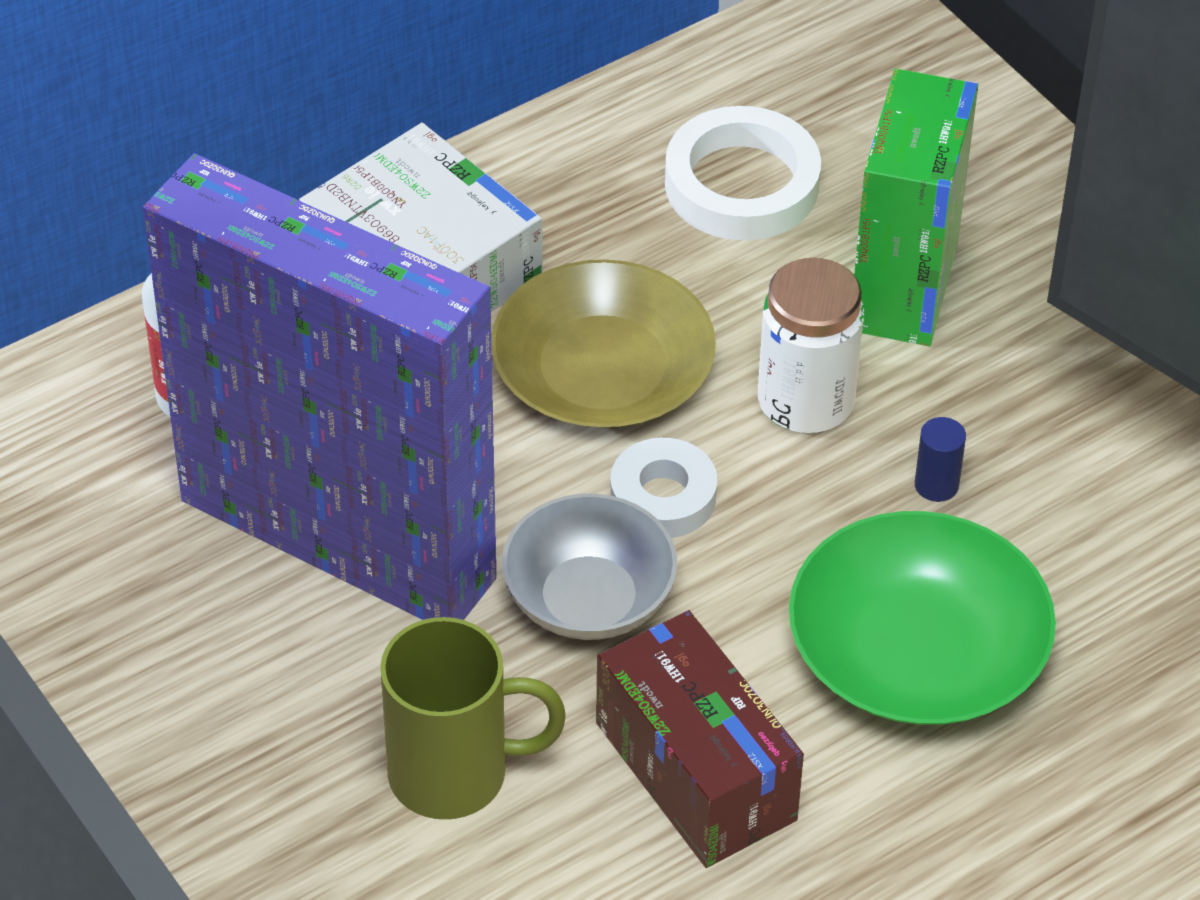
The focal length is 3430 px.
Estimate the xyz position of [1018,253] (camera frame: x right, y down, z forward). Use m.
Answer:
(0.291, -0.137, 2.384)

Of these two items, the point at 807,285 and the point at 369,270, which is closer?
the point at 369,270

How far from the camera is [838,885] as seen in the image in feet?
6.721

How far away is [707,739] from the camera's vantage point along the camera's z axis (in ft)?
6.652

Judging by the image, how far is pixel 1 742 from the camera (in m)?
1.652

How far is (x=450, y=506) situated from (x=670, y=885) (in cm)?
26.3

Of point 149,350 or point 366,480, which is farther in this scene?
point 149,350

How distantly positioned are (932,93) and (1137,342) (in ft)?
0.764

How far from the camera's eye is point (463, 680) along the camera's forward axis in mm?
2081

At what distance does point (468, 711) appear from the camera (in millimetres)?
1997

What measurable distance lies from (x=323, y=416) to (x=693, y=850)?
34.4 centimetres

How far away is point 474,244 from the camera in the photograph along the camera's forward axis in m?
2.300

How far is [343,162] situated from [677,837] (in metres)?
0.840

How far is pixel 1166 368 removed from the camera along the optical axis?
7.051ft

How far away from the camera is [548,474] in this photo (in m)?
2.251

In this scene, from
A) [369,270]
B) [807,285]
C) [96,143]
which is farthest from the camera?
[96,143]

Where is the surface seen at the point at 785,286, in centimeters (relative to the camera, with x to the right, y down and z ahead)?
(12.0, -10.5, 221.1)

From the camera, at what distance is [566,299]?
2336mm

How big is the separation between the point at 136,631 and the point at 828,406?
0.473 meters

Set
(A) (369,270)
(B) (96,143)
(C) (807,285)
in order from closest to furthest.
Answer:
(A) (369,270), (C) (807,285), (B) (96,143)

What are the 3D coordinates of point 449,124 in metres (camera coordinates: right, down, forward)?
(-0.122, -0.263, 2.771)

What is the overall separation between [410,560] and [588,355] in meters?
0.251

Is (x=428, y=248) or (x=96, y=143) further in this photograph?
(x=96, y=143)
